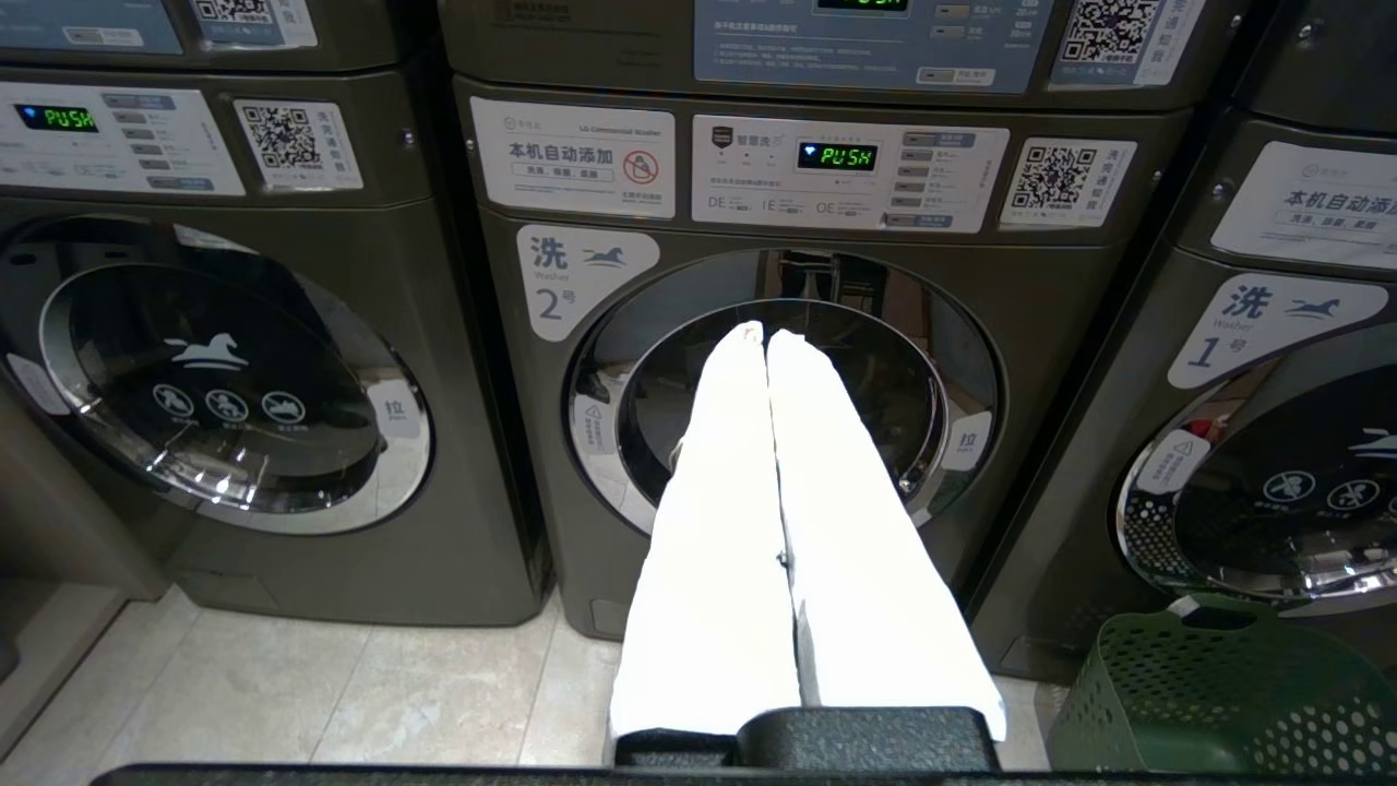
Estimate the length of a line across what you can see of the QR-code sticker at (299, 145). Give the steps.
True span ≈ 8.6 cm
Edges: (299, 103), (299, 189)
Apparent span = 189 − 103 = 86 px
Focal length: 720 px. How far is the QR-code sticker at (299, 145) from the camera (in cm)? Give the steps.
Depth = focal length × true span / apparent span = 720 × 8.6 / 86 = 72.0 cm
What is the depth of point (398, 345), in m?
0.861
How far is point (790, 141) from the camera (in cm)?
64.1
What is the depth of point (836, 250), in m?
0.717
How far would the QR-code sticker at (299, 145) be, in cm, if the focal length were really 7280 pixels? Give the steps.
Depth = focal length × true span / apparent span = 7280 × 8.6 / 86 = 728.0 cm
